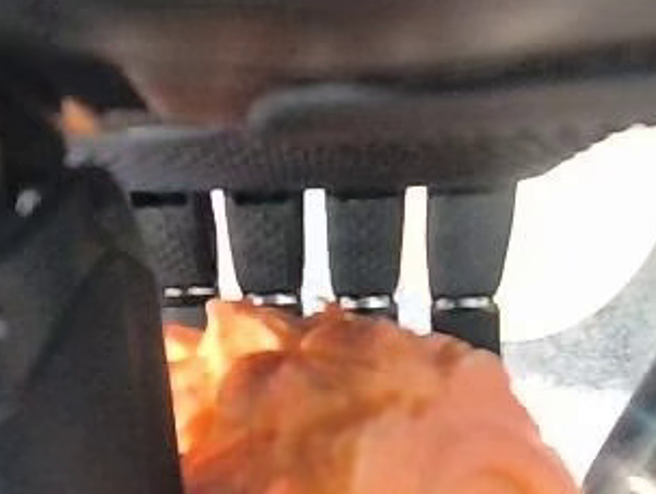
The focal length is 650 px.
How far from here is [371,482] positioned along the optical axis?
0.075 m

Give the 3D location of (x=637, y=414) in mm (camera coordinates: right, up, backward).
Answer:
(147, -80, -308)

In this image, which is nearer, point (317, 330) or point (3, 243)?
point (3, 243)

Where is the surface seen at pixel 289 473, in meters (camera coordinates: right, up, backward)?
(-0.005, -0.028, -0.077)

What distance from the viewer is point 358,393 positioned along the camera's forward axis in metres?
0.085

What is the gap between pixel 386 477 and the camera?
7.7 cm

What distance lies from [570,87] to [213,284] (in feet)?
0.268

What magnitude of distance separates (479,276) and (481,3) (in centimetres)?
10.5

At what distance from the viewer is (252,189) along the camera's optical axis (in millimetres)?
103

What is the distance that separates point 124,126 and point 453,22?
0.030m

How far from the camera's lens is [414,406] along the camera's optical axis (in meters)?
0.084

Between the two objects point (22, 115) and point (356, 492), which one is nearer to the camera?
point (22, 115)

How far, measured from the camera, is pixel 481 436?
0.091 metres

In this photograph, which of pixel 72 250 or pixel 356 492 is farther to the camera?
pixel 356 492

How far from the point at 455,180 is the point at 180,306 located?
0.173 feet

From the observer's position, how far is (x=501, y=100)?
0.059 meters

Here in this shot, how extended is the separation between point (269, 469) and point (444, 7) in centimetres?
5.4

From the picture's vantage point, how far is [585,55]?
0.181 feet

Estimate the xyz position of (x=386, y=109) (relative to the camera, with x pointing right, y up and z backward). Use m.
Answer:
(0.005, 0.011, -0.058)

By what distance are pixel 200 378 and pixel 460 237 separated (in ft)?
0.235

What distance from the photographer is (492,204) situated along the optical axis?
0.142 meters
